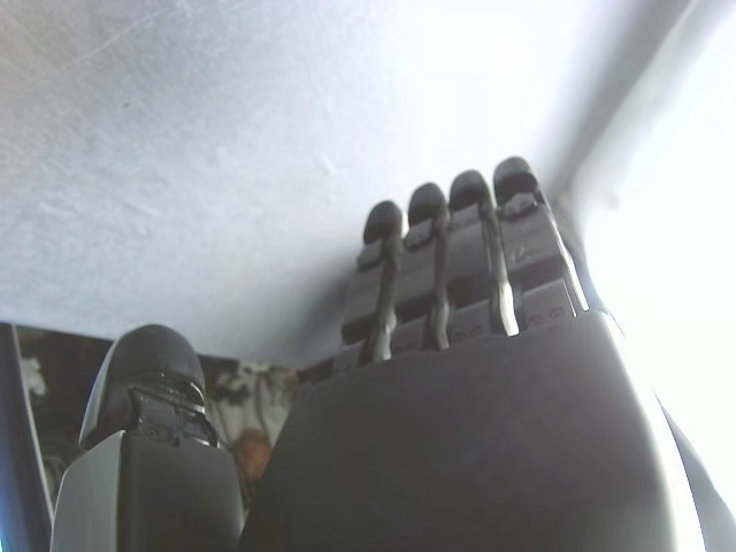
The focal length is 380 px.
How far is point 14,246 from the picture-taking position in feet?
0.73

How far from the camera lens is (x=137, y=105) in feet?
0.60

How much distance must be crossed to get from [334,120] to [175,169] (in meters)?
0.10

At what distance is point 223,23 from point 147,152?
8.5cm

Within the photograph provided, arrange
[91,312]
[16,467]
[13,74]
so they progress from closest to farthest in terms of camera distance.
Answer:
[13,74] < [91,312] < [16,467]

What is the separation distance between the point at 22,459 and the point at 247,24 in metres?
0.61

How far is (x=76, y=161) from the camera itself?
0.19m

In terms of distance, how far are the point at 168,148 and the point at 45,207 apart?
0.08m

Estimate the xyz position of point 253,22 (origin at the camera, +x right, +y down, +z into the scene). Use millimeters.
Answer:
(-64, -124, 172)

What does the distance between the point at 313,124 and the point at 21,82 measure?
14.4 cm

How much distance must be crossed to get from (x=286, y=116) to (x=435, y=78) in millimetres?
107

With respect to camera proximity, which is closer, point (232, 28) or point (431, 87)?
point (232, 28)

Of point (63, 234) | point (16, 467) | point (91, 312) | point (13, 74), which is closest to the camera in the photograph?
point (13, 74)

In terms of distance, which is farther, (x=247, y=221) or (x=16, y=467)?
(x=16, y=467)

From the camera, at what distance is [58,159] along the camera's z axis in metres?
0.19

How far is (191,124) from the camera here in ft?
0.68

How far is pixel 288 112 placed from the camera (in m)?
0.23

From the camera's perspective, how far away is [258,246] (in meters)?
0.35

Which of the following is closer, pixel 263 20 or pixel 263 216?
pixel 263 20

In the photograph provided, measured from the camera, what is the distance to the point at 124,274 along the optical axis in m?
0.30

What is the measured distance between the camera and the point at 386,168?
33.6 cm

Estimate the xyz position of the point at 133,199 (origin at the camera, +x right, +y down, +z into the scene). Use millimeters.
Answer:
(-162, -59, 235)

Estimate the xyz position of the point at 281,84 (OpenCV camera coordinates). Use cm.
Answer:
(-6.3, -11.6, 21.0)
